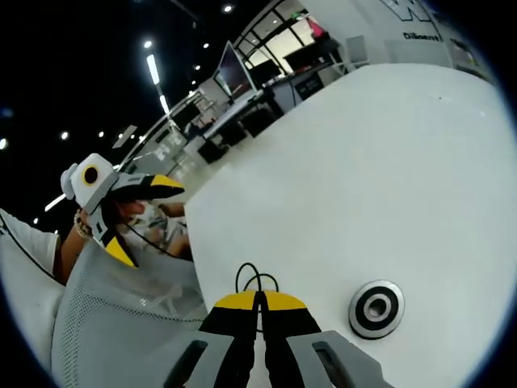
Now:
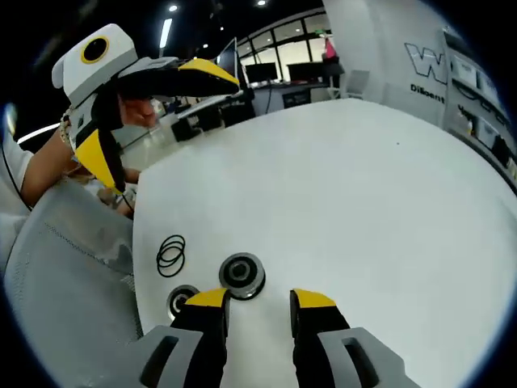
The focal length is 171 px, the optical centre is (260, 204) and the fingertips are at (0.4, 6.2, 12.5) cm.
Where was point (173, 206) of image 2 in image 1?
[225, 233]
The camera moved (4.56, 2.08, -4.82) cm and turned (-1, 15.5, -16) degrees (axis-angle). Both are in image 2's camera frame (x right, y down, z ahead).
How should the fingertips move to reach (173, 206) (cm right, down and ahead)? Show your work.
Match in image 1: (225, 233)
Lens distortion: small
Without the rotation = (225, 233) rotated by (1, -15.5, 16) degrees = (166, 214)
Parallax in y = 214 - 206 = 8 px, too small to triangulate
Estimated depth ≈ 26.7 cm
Right of the camera ≈ -15.0 cm
Down from the camera ≈ 0.3 cm
Offset = (right, down, depth) - fingertips = (-15.0, 0.3, 26.7) - (0.4, 6.2, 12.5) = (-15.4, -5.9, 14.2) cm
Between the fingers? no
